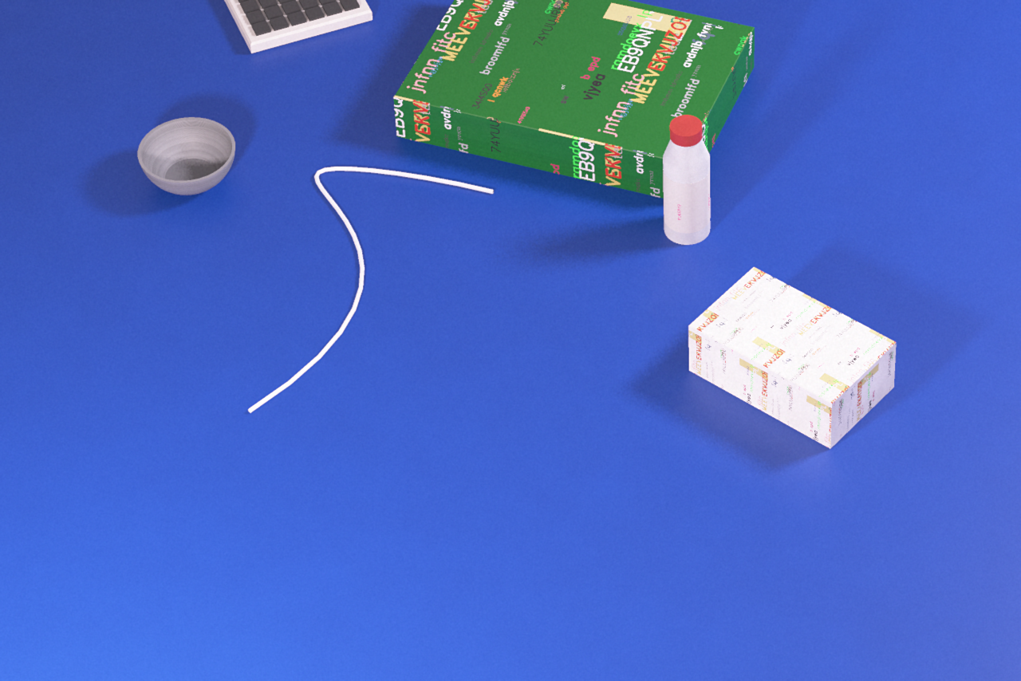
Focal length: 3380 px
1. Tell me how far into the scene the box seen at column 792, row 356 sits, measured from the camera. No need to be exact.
The box seen at column 792, row 356 appears at a camera distance of 3.0 m.
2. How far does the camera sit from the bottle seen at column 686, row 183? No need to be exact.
Relative to the camera, the bottle seen at column 686, row 183 sits at a depth of 3.1 m.
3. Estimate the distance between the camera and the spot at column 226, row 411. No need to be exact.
Seen from the camera, the spot at column 226, row 411 lies at a depth of 3.1 m.
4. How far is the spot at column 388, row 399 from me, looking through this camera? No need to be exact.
Seen from the camera, the spot at column 388, row 399 lies at a depth of 3.1 m.
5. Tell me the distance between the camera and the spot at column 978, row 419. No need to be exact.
The range from the camera to the spot at column 978, row 419 is 3.0 m.
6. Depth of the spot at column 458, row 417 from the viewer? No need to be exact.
From the lens, the spot at column 458, row 417 is about 3.1 m away.
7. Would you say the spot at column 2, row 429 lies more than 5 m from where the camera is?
no
